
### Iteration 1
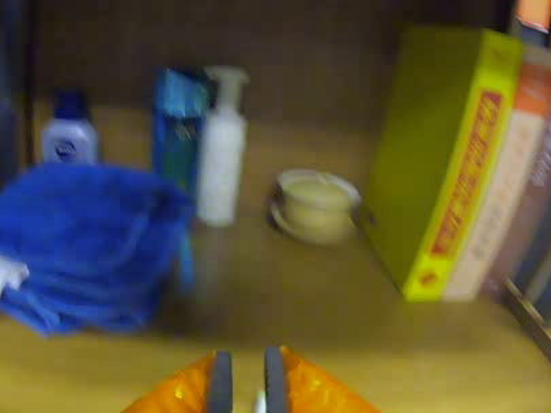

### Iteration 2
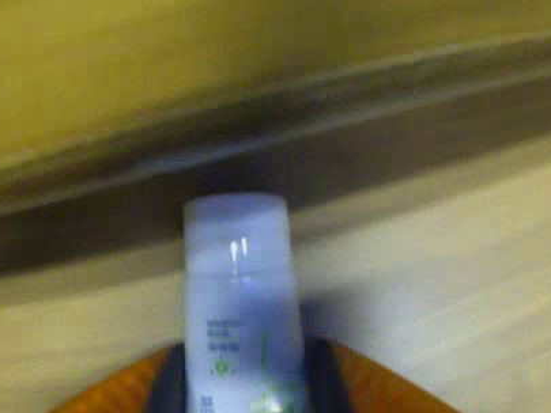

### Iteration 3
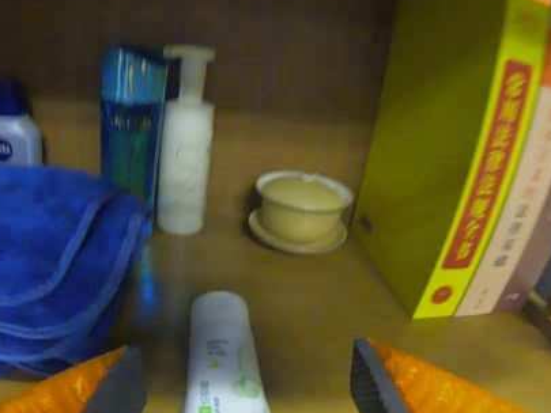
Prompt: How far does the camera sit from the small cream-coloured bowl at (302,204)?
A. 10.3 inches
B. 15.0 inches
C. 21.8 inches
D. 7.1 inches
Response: B.

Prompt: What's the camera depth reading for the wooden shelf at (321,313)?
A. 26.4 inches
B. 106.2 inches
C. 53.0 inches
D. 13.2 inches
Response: D.

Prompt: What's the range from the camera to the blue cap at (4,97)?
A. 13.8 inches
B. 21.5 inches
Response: A.

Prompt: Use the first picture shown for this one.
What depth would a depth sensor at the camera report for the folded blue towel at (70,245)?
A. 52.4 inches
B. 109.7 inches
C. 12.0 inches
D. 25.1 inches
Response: C.

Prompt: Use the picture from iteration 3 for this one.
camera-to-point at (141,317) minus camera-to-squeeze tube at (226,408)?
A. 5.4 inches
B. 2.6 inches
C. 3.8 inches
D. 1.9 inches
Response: C.

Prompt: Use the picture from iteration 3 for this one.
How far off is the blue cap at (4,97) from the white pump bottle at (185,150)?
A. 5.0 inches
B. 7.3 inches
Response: B.

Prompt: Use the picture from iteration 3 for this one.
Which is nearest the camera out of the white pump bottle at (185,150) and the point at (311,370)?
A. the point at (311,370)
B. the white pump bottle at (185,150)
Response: A.

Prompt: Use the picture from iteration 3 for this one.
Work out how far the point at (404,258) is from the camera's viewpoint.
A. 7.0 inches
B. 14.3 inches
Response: B.

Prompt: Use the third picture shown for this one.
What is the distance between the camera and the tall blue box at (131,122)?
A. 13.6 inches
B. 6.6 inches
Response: A.

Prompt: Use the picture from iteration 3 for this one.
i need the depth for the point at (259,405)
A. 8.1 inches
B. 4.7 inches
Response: A.

